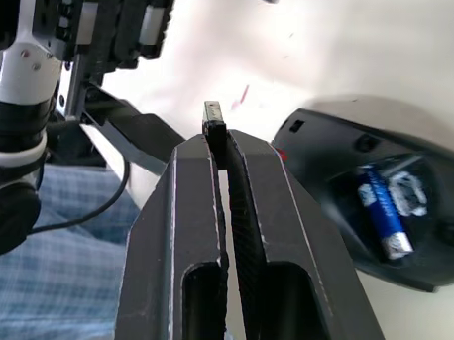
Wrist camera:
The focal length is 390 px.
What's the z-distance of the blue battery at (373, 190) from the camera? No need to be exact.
~16 centimetres

